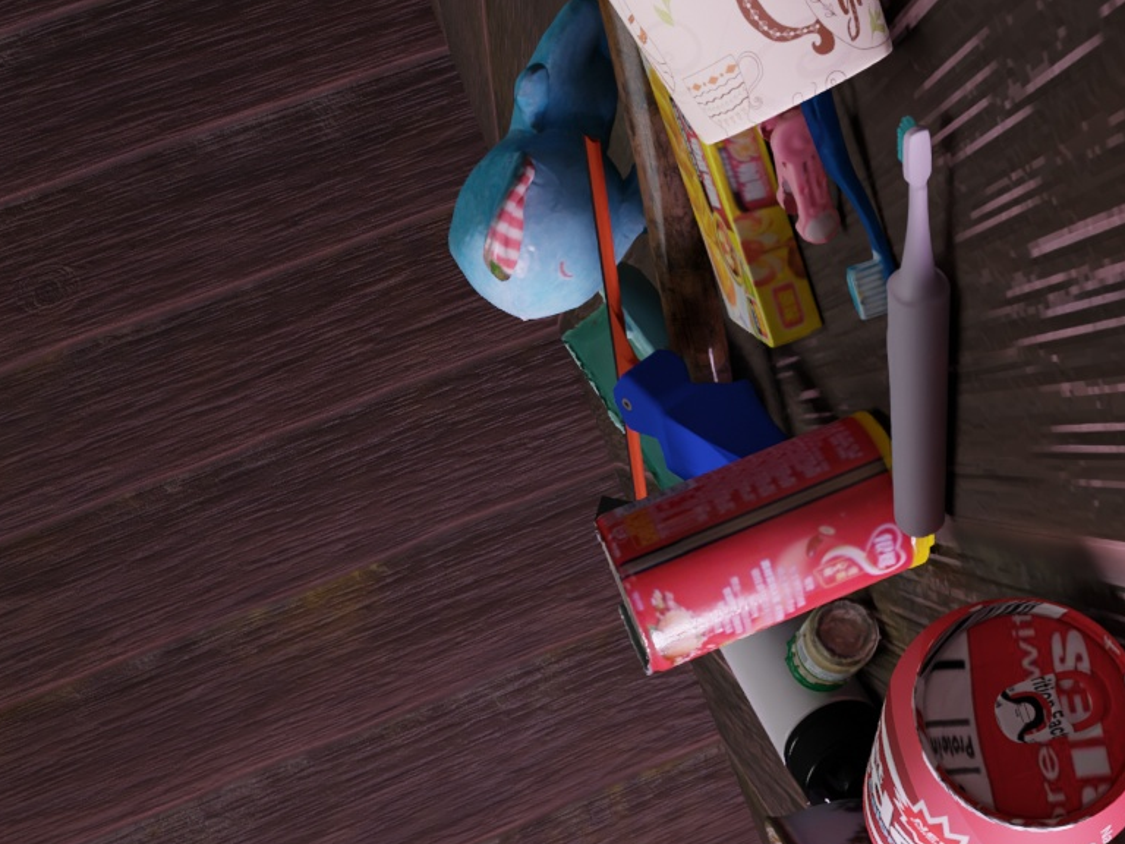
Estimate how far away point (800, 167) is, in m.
0.465
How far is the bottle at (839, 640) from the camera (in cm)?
74.0
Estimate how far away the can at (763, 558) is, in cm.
53.7
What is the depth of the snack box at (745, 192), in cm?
57.8
